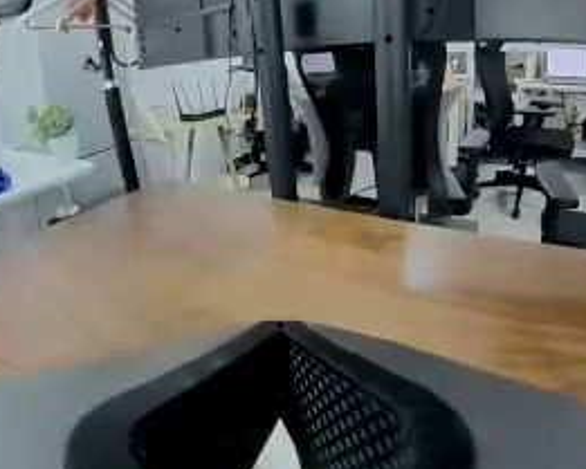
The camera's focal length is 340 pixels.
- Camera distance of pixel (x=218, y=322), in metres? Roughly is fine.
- 0.33 m
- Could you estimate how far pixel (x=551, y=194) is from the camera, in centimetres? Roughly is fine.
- 71 cm
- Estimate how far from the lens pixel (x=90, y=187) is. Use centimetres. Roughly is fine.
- 135 cm
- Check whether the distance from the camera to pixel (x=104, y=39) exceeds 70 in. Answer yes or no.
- no
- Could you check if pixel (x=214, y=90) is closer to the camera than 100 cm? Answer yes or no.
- no
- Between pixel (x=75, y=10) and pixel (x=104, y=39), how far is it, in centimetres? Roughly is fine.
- 14 cm
